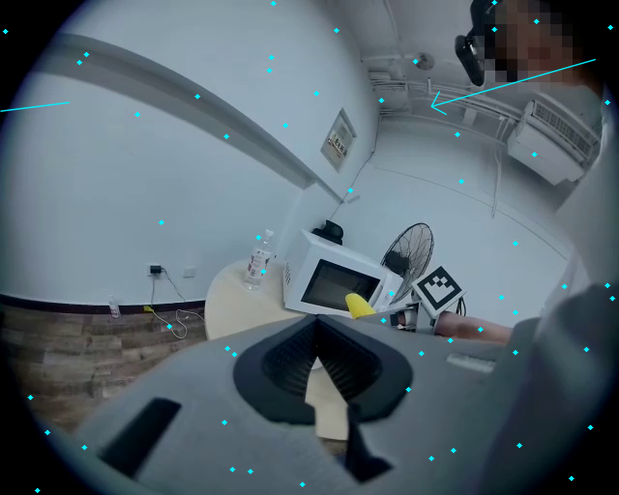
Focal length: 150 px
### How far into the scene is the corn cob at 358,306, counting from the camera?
0.278 m

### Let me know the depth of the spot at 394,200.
1.653 m

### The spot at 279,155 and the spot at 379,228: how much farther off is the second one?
0.615 m

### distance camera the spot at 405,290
1.130 m

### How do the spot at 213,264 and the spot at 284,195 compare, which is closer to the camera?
The spot at 213,264

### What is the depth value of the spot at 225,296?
0.409 m

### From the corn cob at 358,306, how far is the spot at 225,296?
0.393 m

